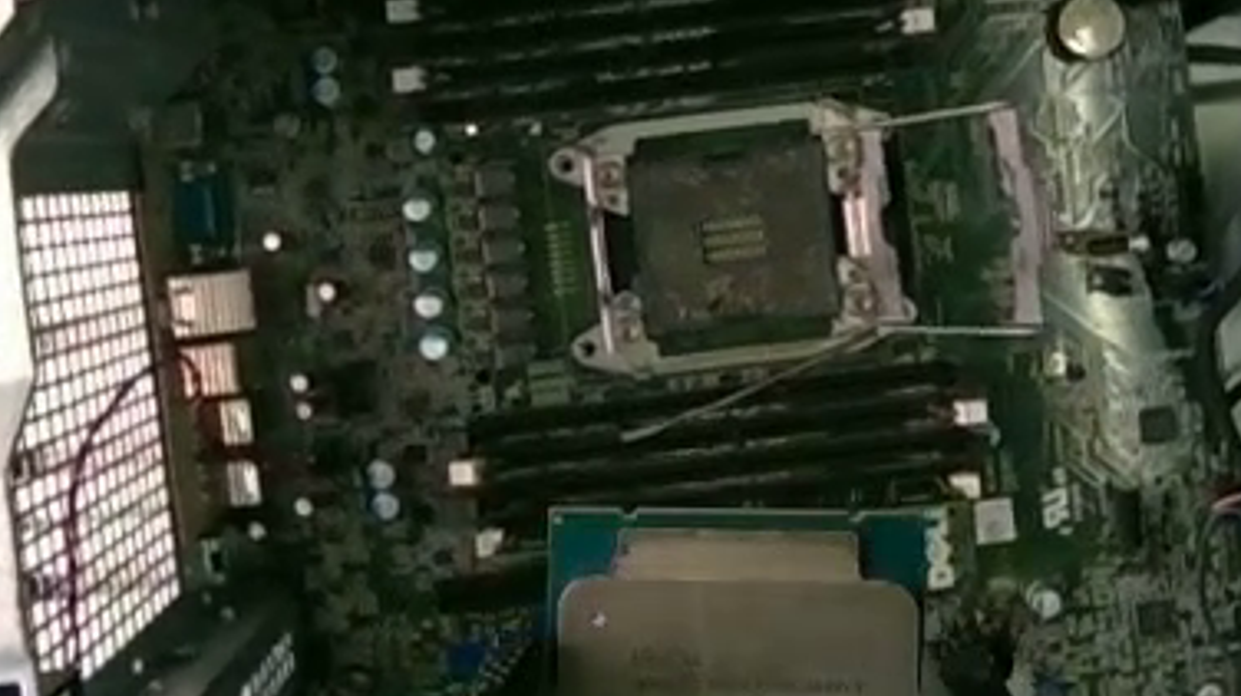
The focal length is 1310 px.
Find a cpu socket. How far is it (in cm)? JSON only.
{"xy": [740, 249], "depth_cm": 39.2}
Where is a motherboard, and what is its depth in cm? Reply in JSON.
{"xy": [806, 216], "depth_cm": 39.2}
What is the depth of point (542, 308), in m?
0.393
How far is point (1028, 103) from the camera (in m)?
0.396
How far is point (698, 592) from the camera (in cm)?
15.3
